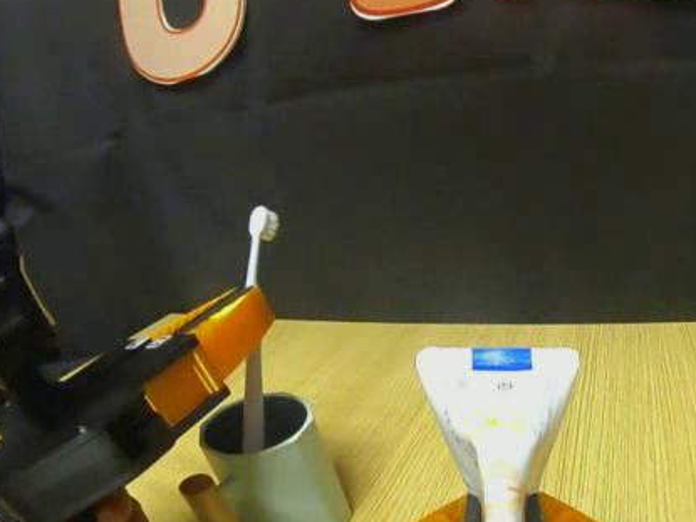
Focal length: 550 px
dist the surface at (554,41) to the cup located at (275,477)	0.439 metres
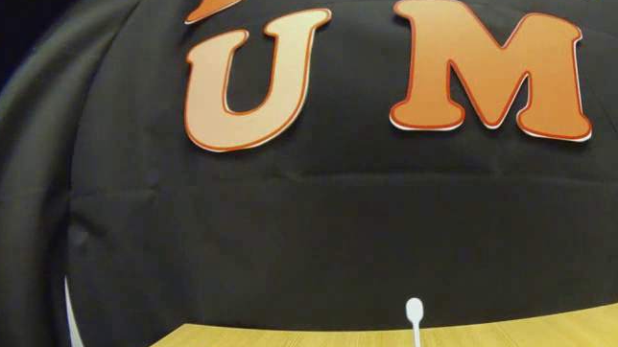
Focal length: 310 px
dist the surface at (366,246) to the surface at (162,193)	0.457 metres
